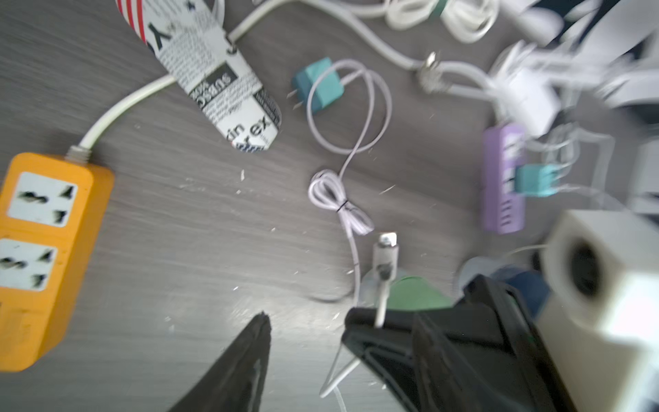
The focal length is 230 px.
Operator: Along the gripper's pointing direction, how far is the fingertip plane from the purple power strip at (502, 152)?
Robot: Approx. 28.1 centimetres.
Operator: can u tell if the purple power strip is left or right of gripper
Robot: Right.
